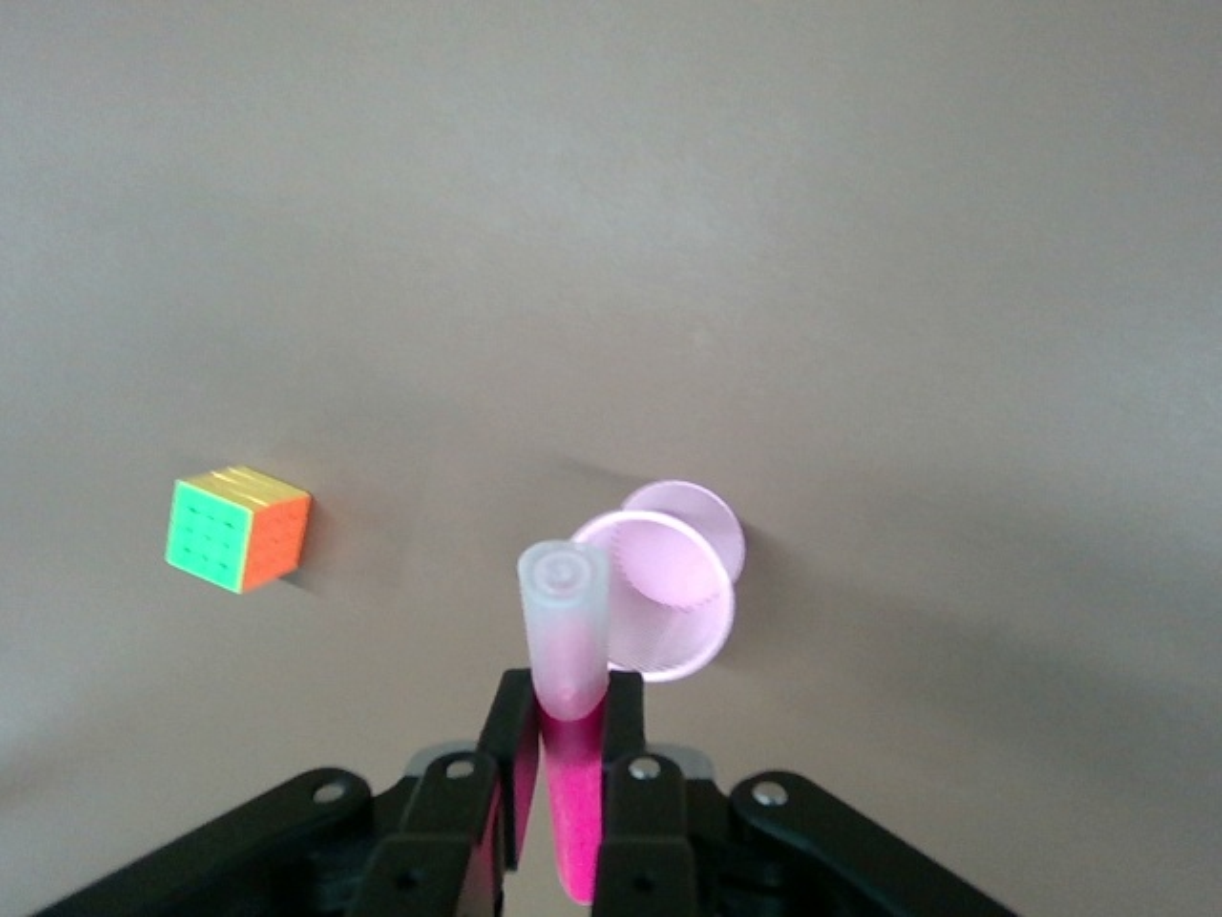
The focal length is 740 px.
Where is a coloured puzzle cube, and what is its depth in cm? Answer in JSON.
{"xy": [239, 530], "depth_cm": 47.5}
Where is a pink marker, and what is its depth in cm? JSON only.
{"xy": [568, 619], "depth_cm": 13.2}
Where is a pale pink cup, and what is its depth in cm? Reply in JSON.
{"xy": [659, 595], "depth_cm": 46.2}
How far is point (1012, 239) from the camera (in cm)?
38.9
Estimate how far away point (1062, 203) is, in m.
0.381
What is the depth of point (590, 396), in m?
0.461
